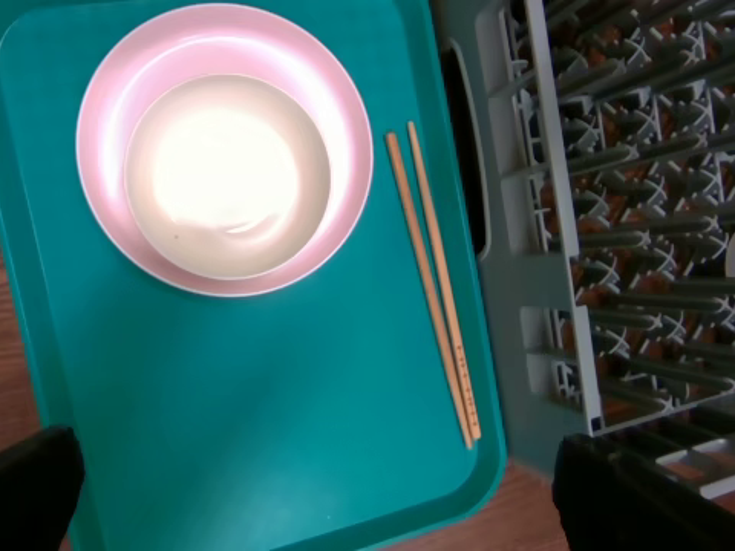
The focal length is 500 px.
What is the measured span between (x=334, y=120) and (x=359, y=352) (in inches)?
6.44

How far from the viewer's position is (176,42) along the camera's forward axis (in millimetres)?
309

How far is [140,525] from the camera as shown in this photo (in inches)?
12.46

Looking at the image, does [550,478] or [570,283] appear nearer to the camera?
[570,283]

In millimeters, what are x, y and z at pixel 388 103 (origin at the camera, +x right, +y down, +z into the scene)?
(14, -124, 361)

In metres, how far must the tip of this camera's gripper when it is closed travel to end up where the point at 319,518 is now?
0.294

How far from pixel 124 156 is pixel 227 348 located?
5.56 inches

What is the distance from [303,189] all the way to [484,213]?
127mm

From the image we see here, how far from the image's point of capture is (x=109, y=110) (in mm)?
299

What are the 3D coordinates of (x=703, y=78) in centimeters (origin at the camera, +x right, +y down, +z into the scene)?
(26.7, -15.7, 42.2)

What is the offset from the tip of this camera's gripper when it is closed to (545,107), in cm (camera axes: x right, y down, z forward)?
(10.8, -12.6, 18.9)

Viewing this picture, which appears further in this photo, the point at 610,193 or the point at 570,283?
the point at 610,193

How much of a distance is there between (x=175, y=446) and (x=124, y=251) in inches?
5.29

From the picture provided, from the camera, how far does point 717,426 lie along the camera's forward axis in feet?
1.295

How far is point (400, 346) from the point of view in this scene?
14.45 inches

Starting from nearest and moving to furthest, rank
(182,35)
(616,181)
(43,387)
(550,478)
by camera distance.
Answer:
(43,387) < (182,35) < (550,478) < (616,181)

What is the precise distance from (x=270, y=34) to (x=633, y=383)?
1.235ft

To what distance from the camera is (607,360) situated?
413 millimetres

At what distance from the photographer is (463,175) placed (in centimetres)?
36.8

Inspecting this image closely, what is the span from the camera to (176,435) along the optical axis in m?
0.322

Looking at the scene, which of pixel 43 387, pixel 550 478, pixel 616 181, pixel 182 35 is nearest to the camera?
pixel 43 387

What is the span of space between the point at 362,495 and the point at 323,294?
0.488 feet

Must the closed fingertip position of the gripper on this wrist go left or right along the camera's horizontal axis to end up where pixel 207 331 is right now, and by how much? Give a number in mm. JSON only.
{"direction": "left", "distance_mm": 98}

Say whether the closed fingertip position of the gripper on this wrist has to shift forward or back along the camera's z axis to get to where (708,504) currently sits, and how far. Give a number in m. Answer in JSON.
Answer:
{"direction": "back", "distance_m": 0.024}

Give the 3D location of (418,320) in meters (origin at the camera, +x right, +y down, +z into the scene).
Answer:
(0.037, 0.033, 0.371)

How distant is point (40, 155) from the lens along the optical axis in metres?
0.295

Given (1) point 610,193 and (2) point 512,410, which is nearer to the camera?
(2) point 512,410
